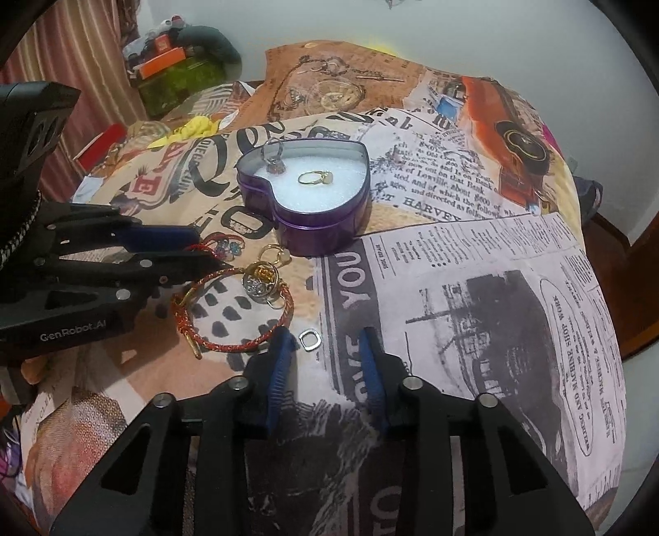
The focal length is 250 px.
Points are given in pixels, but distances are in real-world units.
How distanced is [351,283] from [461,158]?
0.618ft

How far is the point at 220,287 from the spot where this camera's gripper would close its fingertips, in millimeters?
66

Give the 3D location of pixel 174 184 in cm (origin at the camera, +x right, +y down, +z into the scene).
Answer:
(-16.5, -9.8, 24.1)

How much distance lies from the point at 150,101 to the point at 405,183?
5.902 feet

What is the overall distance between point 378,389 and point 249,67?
71.63 inches

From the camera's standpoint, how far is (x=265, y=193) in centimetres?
16.2

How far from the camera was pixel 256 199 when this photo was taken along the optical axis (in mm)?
173

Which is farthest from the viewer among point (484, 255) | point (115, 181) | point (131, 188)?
point (115, 181)

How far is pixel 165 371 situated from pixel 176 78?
161.8 centimetres

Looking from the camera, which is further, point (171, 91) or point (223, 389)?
point (171, 91)

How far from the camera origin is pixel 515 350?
108 mm

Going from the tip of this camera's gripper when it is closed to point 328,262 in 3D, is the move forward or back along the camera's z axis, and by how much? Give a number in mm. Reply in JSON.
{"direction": "forward", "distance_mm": 27}

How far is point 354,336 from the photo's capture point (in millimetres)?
123

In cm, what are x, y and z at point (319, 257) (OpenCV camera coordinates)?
(-0.1, -0.9, 16.0)

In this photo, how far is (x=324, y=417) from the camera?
9.2 centimetres

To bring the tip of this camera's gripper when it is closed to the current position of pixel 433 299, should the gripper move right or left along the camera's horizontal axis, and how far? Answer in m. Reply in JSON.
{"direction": "right", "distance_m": 0.062}

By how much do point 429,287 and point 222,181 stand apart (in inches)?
7.96

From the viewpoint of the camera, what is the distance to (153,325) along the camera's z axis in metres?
0.117

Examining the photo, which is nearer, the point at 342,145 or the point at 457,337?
the point at 457,337

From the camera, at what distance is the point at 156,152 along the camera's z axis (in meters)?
0.270

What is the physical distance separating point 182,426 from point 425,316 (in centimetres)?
12.3

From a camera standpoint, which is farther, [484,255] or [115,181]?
[115,181]

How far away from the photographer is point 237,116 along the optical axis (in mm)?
513

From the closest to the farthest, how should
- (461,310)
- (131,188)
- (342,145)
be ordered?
(461,310) < (342,145) < (131,188)

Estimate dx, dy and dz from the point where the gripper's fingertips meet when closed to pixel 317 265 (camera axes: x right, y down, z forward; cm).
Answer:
(-0.3, -4.1, 2.6)

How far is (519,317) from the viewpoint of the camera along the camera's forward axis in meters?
0.119

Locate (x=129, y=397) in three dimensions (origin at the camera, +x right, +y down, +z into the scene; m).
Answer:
(-0.090, 0.059, 0.083)
